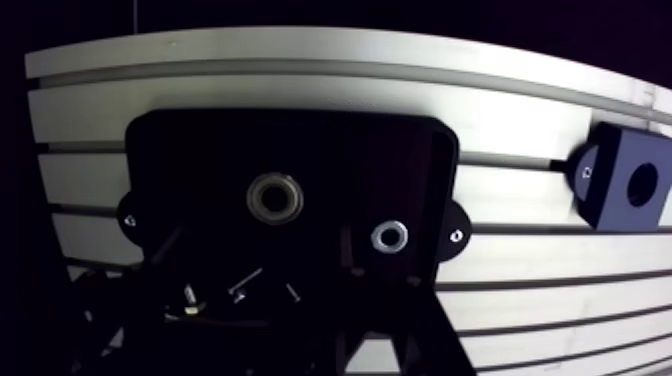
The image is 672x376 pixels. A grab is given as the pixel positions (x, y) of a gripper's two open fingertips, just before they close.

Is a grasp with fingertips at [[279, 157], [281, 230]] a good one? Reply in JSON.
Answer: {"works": true}

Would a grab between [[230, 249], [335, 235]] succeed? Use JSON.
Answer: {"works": false, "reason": "misses"}

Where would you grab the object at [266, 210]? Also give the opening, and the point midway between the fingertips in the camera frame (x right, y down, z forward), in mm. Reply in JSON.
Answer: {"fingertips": [[233, 180], [318, 209]], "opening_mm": 55, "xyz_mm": [-34, -2, 233]}

